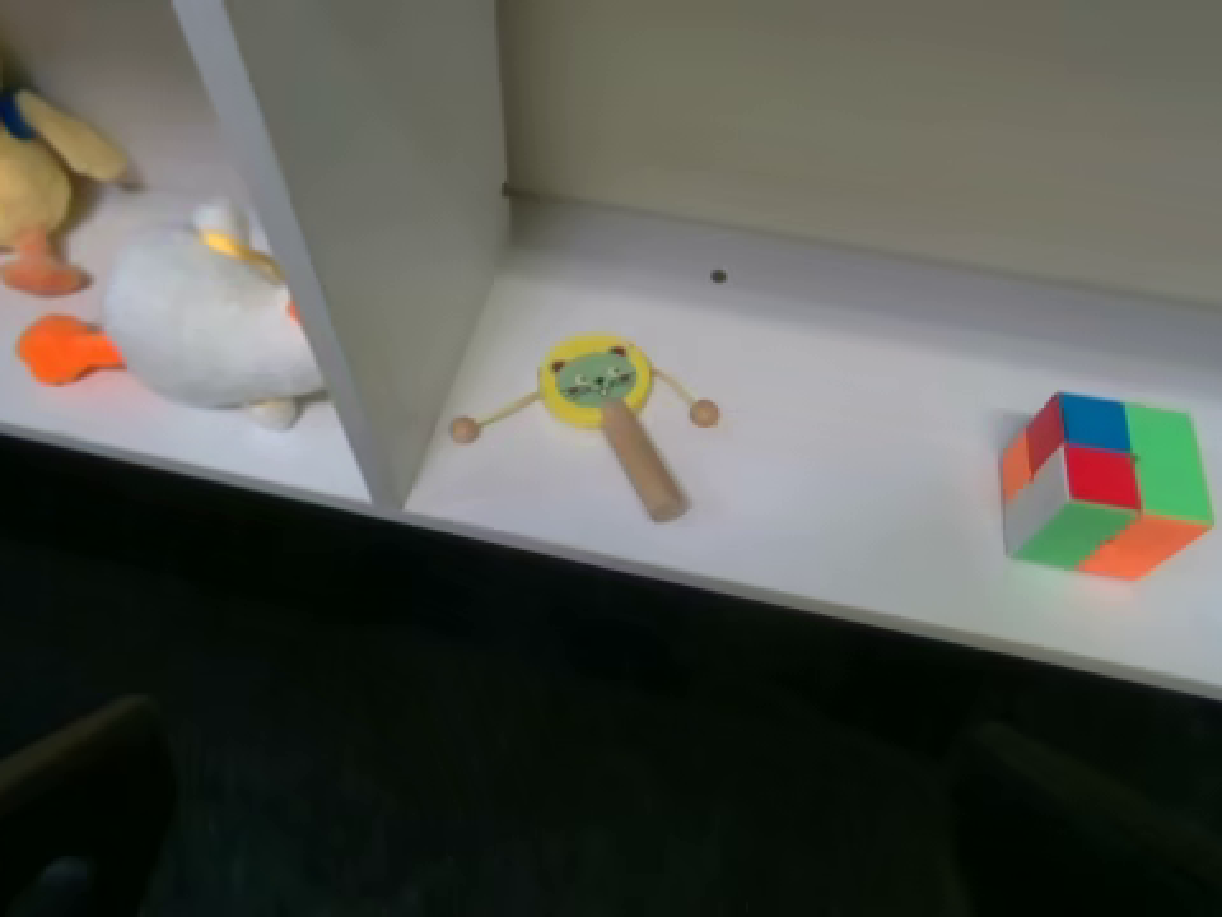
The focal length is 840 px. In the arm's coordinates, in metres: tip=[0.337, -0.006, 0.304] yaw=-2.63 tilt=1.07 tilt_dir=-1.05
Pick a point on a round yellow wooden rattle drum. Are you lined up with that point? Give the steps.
Round yellow wooden rattle drum: pixel (594, 373)
Going straight down, the gripper lands: below the picture
Error right in the picture ≈ 0.004 m
Error up in the picture ≈ 0.212 m
Picture right, in the arm's axes = (cos(yaw), sin(yaw)) = (cos(-2.63), sin(-2.63)) = (-0.872, -0.490)
Picture up, in the arm's axes = (-sin(yaw), cos(yaw)) = (0.490, -0.872)
Move = error right × picture right + error up × picture up = 0.004 × (-0.872, -0.490) + 0.212 × (0.490, -0.872) = (0.100, -0.187) m
Target = tip + move = (0.337, -0.006) + (0.100, -0.187) = (0.437, -0.193) m
Distance to move = √(0.100² + (-0.187)²) = 0.212 m
Lined up (within 0.02 m)? 0.212 ≥ 0.02, so no
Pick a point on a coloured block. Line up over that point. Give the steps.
Coloured block: pixel (1093, 416)
Going straight down, the gripper lands: below the picture
Error right in the picture ≈ 0.196 m
Error up in the picture ≈ 0.165 m
Picture right, in the arm's axes = (cos(yaw), sin(yaw)) = (cos(-2.63), sin(-2.63)) = (-0.872, -0.490)
Picture up, in the arm's axes = (-sin(yaw), cos(yaw)) = (0.490, -0.872)
Move = error right × picture right + error up × picture up = 0.196 × (-0.872, -0.490) + 0.165 × (0.490, -0.872) = (-0.090, -0.240) m
Target = tip + move = (0.337, -0.006) + (-0.090, -0.240) = (0.247, -0.246) m
Distance to move = √((-0.090)² + (-0.240)²) = 0.256 m
Already lined up (within 0.02 m)? 0.256 ≥ 0.02, so no
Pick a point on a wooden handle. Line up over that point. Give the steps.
Wooden handle: pixel (663, 497)
Going straight down, the gripper lands: below the picture
Error right in the picture ≈ 0.033 m
Error up in the picture ≈ 0.147 m
Picture right, in the arm's axes = (cos(yaw), sin(yaw)) = (cos(-2.63), sin(-2.63)) = (-0.872, -0.490)
Picture up, in the arm's axes = (-sin(yaw), cos(yaw)) = (0.490, -0.872)
Move = error right × picture right + error up × picture up = 0.033 × (-0.872, -0.490) + 0.147 × (0.490, -0.872) = (0.043, -0.144) m
Target = tip + move = (0.337, -0.006) + (0.043, -0.144) = (0.380, -0.150) m
Distance to move = √(0.043² + (-0.144)²) = 0.150 m
Already lined up (within 0.02 m)? 0.150 ≥ 0.02, so no
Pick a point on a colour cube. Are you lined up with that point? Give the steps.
Colour cube: pixel (1103, 485)
Going straight down, the gripper lands: below the picture
Error right in the picture ≈ 0.190 m
Error up in the picture ≈ 0.134 m
Picture right, in the arm's axes = (cos(yaw), sin(yaw)) = (cos(-2.63), sin(-2.63)) = (-0.872, -0.490)
Picture up, in the arm's axes = (-sin(yaw), cos(yaw)) = (0.490, -0.872)
Move = error right × picture right + error up × picture up = 0.190 × (-0.872, -0.490) + 0.134 × (0.490, -0.872) = (-0.100, -0.210) m
Target = tip + move = (0.337, -0.006) + (-0.100, -0.210) = (0.237, -0.216) m
Distance to move = √((-0.100)² + (-0.210)²) = 0.233 m
Lined up (within 0.02 m)? 0.233 ≥ 0.02, so no
